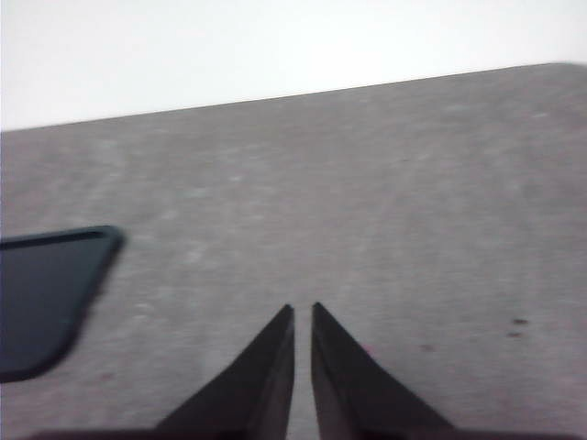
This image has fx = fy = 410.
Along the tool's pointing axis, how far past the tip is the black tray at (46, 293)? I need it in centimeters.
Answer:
17.8
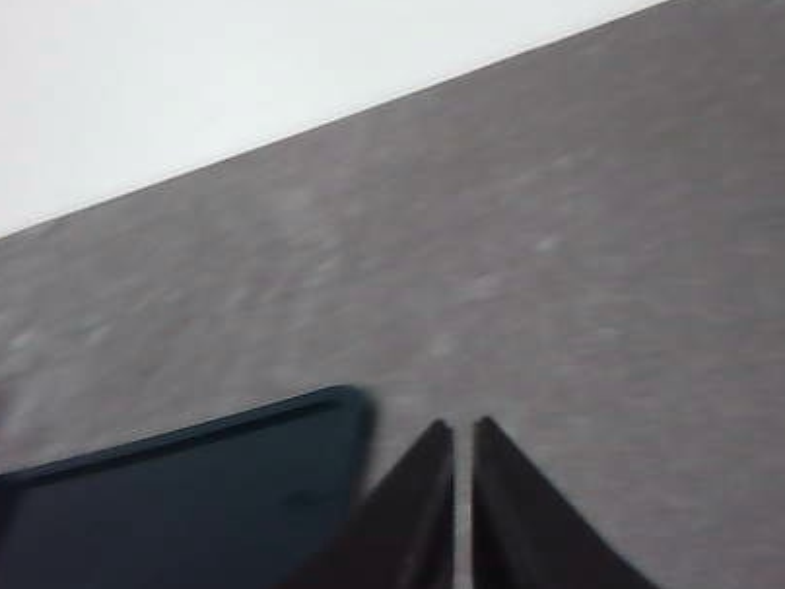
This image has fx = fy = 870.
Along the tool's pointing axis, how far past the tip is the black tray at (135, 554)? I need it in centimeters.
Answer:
23.2
